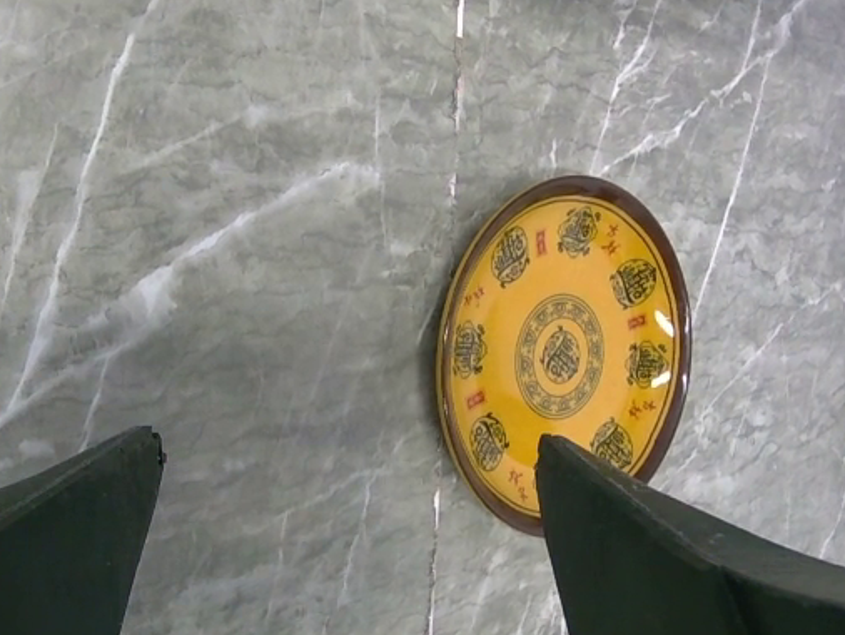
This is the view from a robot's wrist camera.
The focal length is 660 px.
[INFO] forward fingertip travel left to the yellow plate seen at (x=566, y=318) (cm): 12
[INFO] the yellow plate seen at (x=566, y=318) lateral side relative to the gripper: right
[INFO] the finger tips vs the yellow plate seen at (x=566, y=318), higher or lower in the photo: lower
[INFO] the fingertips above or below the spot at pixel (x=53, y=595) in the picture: above
